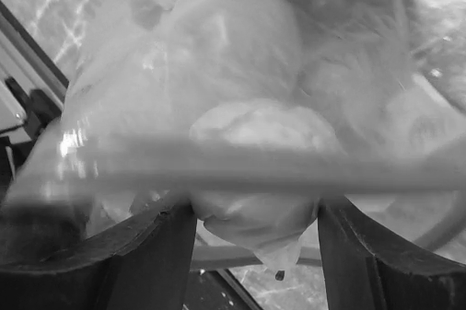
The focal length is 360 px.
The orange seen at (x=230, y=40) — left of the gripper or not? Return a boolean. true
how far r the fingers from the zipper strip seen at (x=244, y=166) roughly 52 mm
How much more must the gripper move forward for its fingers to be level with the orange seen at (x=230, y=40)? roughly 54 mm
